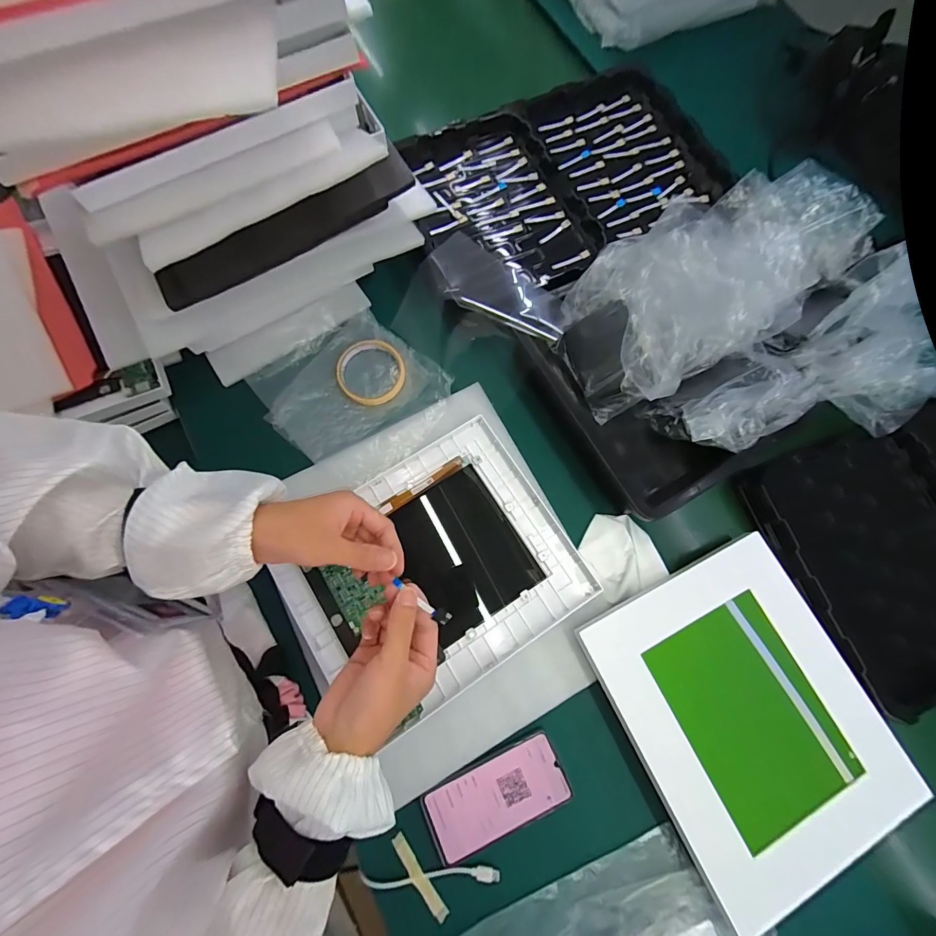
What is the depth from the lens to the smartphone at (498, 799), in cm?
43.2
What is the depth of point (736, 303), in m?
0.457
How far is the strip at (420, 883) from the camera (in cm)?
41.6
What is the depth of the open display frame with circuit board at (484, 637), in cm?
47.8
